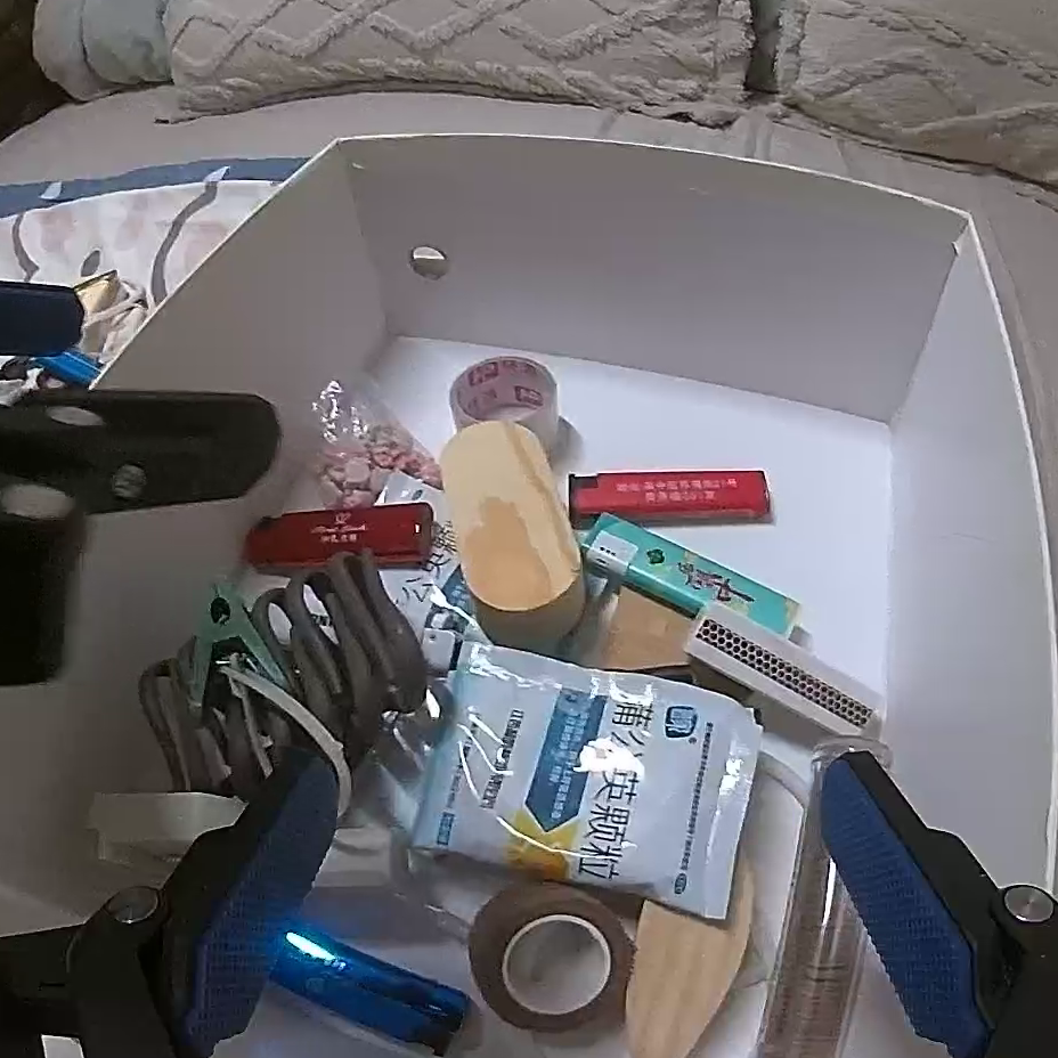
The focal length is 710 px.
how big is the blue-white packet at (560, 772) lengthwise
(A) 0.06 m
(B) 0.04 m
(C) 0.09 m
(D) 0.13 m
C
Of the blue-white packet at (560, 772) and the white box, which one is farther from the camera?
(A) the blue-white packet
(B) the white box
B
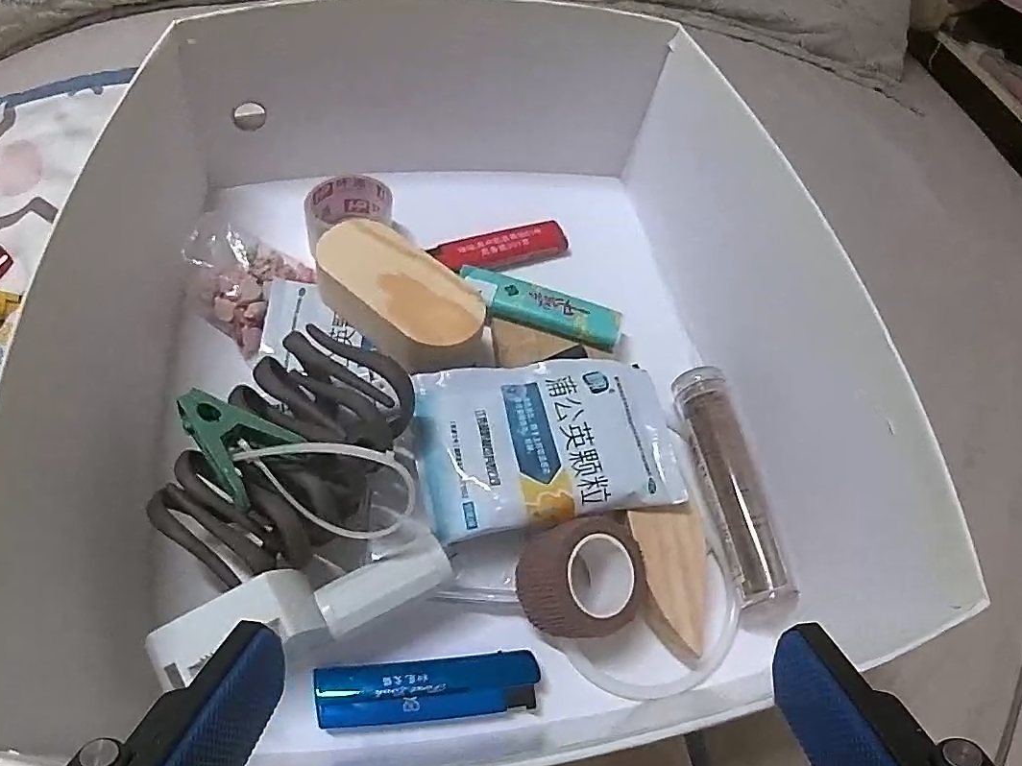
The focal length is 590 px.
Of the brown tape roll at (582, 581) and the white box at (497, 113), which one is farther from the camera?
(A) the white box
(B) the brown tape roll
A
